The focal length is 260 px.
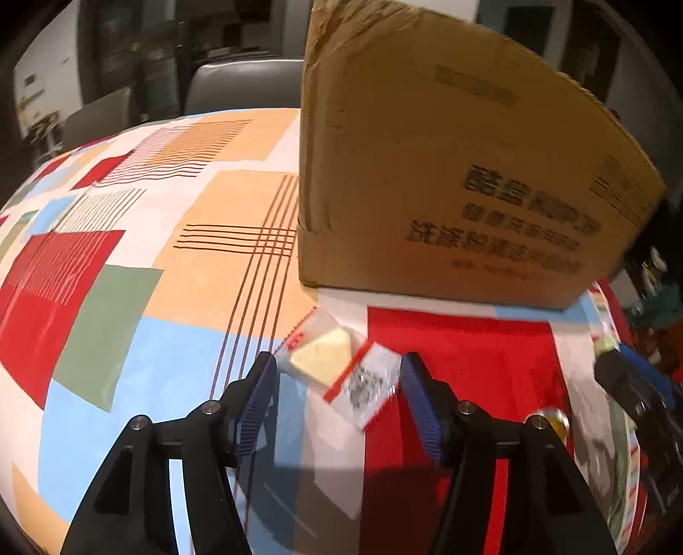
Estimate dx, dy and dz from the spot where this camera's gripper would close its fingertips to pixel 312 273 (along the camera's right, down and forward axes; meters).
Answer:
(-0.014, -0.044, 0.016)

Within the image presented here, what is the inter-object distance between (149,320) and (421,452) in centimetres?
17.3

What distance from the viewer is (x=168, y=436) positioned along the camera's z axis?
6.1 centimetres

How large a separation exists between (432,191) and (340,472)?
130 mm

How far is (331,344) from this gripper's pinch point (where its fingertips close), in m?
0.008

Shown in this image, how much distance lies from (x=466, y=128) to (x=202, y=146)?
0.338 metres

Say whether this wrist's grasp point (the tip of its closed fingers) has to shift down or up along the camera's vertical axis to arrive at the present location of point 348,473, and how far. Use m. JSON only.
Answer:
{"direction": "down", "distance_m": 0.050}

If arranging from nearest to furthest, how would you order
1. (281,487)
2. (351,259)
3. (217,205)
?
(281,487)
(351,259)
(217,205)

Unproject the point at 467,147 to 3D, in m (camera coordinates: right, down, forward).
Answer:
(0.048, -0.053, 0.079)

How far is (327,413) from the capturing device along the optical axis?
0.384 feet

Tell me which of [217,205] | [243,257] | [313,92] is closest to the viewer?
[313,92]

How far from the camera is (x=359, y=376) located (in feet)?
0.420

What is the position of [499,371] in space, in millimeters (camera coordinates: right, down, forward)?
(101, 51, 137)

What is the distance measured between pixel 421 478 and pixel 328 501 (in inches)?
1.80

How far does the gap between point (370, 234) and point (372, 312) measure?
0.172 feet

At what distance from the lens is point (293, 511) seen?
0.282 feet

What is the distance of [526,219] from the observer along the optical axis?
0.101 metres

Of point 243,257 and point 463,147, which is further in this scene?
point 243,257

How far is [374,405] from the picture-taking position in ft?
0.397

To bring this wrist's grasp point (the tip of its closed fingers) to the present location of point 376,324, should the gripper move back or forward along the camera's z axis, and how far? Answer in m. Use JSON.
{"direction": "forward", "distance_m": 0.020}

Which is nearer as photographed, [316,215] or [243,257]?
[316,215]

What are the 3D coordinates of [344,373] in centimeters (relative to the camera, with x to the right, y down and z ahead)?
(0.3, 4.2, 12.8)

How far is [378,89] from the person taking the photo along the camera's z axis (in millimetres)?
66

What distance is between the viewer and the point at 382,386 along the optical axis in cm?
12.6

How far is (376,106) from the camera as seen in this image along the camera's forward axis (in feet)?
0.234

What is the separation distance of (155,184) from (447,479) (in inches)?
13.99

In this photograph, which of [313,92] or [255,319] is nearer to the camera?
[313,92]
